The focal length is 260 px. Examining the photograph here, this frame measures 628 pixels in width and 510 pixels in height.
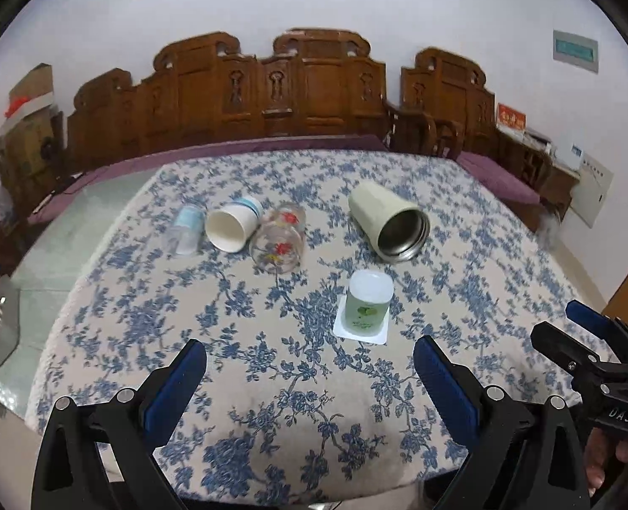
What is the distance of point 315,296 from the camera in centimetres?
32.5

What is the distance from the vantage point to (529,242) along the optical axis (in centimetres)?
44.4

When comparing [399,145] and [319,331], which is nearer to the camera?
[319,331]

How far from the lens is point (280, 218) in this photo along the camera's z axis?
0.353 metres

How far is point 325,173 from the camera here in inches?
24.40

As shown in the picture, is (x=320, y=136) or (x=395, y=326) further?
(x=320, y=136)

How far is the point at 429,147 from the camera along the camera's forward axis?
0.833m

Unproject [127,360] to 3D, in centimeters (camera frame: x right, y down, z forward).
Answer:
(-22.4, 12.4, 23.1)

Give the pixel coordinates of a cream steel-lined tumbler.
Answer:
(389, 224)

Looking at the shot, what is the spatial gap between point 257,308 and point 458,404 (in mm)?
267

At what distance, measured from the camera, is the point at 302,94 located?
1.197 m

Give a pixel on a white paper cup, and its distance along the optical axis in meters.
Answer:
(232,227), 0.363 meters

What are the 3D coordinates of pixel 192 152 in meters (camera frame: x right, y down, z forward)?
(-0.617, -0.531, 1.153)

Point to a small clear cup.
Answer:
[185, 229]

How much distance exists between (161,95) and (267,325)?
1531 mm

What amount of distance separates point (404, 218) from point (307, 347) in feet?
0.818

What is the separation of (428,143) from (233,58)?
43.44 inches

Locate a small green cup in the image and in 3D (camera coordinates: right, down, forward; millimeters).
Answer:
[364,308], at (50, 53, 249)

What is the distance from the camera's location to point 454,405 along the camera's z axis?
0.228 ft

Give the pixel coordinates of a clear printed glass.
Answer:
(280,240)

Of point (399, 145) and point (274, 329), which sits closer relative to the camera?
point (274, 329)

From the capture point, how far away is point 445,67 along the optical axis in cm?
110.7
